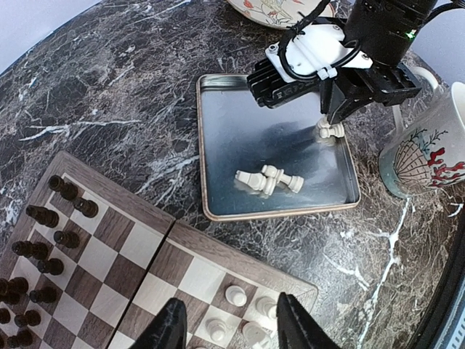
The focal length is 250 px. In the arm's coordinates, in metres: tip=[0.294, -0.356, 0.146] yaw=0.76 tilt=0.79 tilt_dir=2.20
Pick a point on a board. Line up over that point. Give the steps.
Board: at (97, 285)
Spot straight below the gripper: (214, 287)
Offset right in the picture ≈ -0.101 m
Offset up in the picture ≈ -0.005 m
Picture right, in the arm's axes = (cos(yaw), sin(yaw)) = (cos(0.76), sin(0.76)) = (0.725, 0.689)
Picture up, in the arm's axes = (-sin(yaw), cos(yaw)) = (-0.689, 0.725)
Move = offset right × picture right + offset up × picture up = -0.101 × (0.725, 0.689) + (-0.005) × (-0.689, 0.725) = (-0.070, -0.073) m
Goal = tip + move = (0.294, -0.356) + (-0.070, -0.073) = (0.224, -0.429) m
Distance to move = √((-0.070)² + (-0.073)²) = 0.101 m
Lined up to begin with (within 0.02 m)? 0.101 ≥ 0.02, so no
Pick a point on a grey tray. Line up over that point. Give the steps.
Grey tray: at (244, 136)
Spot straight below the gripper: (214, 287)
Offset right in the picture ≈ 0.034 m
Offset up in the picture ≈ 0.153 m
Picture right, in the arm's axes = (cos(yaw), sin(yaw)) = (cos(0.76), sin(0.76)) = (0.725, 0.689)
Picture up, in the arm's axes = (-sin(yaw), cos(yaw)) = (-0.689, 0.725)
Move = offset right × picture right + offset up × picture up = 0.034 × (0.725, 0.689) + 0.153 × (-0.689, 0.725) = (-0.081, 0.134) m
Goal = tip + move = (0.294, -0.356) + (-0.081, 0.134) = (0.213, -0.222) m
Distance to move = √((-0.081)² + 0.134²) = 0.157 m
Lined up to begin with (within 0.02 m)? 0.157 ≥ 0.02, so no
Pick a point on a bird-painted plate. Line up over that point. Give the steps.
Bird-painted plate: at (275, 14)
Spot straight below the gripper: (214, 287)
Offset right in the picture ≈ 0.094 m
Offset up in the picture ≈ 0.382 m
Picture right, in the arm's axes = (cos(yaw), sin(yaw)) = (cos(0.76), sin(0.76)) = (0.725, 0.689)
Picture up, in the arm's axes = (-sin(yaw), cos(yaw)) = (-0.689, 0.725)
Move = offset right × picture right + offset up × picture up = 0.094 × (0.725, 0.689) + 0.382 × (-0.689, 0.725) = (-0.195, 0.342) m
Goal = tip + move = (0.294, -0.356) + (-0.195, 0.342) = (0.099, -0.014) m
Distance to move = √((-0.195)² + 0.342²) = 0.394 m
Lined up to begin with (within 0.02 m)? 0.394 ≥ 0.02, so no
